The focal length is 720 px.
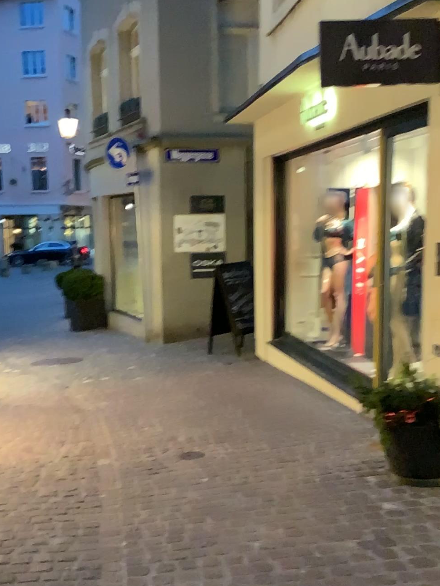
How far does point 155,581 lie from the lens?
293cm

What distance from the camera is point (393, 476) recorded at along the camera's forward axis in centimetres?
412

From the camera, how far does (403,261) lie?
4.84 meters

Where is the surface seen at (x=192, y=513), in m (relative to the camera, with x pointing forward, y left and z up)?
(3.72, 0.14, -1.15)

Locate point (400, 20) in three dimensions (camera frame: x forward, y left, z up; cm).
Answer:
(432, -106, 161)

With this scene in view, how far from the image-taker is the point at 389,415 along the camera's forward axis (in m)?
4.08

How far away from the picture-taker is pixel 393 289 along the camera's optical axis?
5016 mm

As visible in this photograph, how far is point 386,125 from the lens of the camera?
4.85 metres

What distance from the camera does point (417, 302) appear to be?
15.5 feet

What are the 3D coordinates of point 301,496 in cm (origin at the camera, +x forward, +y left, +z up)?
(392, -44, -111)

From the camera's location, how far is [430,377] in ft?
14.8

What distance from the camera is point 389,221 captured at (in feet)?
16.3
